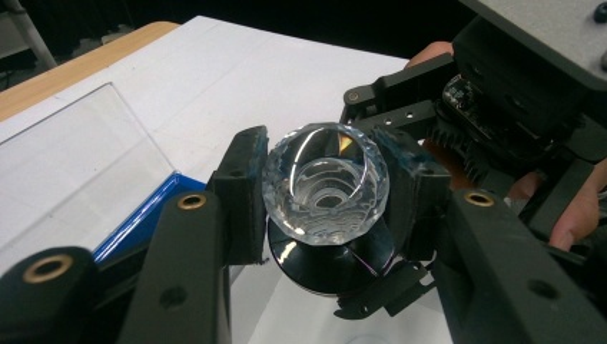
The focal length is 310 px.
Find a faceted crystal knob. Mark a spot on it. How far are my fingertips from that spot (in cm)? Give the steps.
Where the fingertips would meet: pixel (317, 158), depth ≈ 10.8 cm
Faceted crystal knob: pixel (325, 184), depth ≈ 9.4 cm
Forward = object depth - fingertip depth = 9.4 - 10.8 = -1.4 cm
Right of the fingertips ≈ 0.2 cm
Down from the fingertips ≈ 0.8 cm
Total distance = √(forward² + right² + down²) = √((-1.4)² + 0.2² + 0.8²) = 1.6 cm
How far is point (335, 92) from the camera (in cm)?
38.6
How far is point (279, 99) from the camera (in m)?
0.37
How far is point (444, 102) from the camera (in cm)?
13.8
